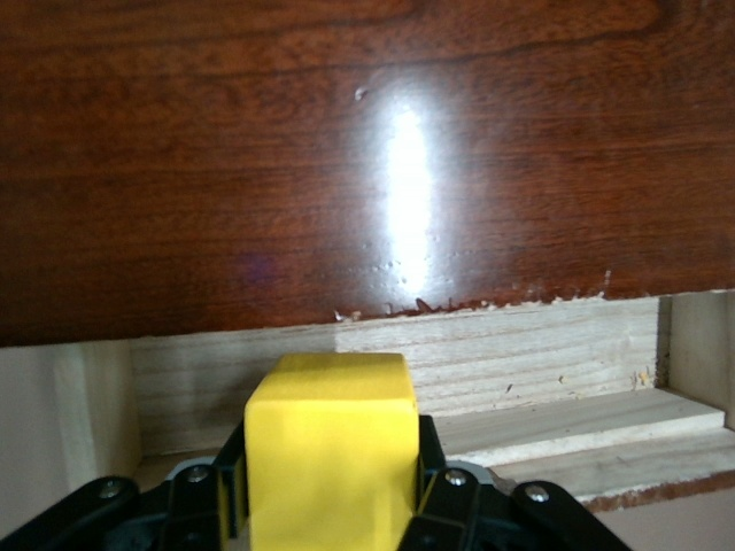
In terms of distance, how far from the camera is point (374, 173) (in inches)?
5.39

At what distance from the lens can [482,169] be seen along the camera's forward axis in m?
0.144

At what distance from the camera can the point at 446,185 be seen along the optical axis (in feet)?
0.465

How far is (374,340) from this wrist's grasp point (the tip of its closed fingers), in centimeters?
7.5

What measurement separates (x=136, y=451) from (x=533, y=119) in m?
0.219

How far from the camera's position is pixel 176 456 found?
21.3 centimetres

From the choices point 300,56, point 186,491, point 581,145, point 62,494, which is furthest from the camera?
point 62,494

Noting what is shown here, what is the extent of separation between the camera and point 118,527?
103mm

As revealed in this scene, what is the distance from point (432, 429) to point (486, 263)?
5.6 cm

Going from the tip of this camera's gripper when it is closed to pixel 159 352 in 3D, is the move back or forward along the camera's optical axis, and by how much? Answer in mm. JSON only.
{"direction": "forward", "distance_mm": 46}

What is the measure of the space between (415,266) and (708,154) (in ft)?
0.390

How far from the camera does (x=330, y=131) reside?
133 millimetres

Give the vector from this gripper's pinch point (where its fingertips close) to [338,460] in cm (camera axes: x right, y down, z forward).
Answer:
(0.2, -0.9, -4.1)

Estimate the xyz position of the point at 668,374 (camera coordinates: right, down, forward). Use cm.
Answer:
(18.5, 6.0, 27.3)

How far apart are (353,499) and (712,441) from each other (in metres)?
0.209

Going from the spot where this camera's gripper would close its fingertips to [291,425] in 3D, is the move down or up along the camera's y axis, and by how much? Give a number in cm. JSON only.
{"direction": "up", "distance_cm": 1.9}

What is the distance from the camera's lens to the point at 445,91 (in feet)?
0.458

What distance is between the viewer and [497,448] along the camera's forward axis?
0.720 feet

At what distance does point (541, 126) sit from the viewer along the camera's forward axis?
0.147 metres

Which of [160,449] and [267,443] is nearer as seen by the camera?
[267,443]

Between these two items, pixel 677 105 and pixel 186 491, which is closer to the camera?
pixel 186 491

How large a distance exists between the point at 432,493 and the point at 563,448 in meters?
0.144

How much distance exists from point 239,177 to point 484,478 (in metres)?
0.107

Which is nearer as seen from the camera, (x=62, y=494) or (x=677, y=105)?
(x=677, y=105)

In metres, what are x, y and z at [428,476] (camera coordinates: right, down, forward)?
(0.016, 0.054, 0.121)

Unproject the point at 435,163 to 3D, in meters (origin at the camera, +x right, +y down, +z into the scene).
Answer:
(0.021, -0.036, 0.141)

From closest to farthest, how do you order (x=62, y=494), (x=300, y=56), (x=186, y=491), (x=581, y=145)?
(x=186, y=491), (x=300, y=56), (x=581, y=145), (x=62, y=494)
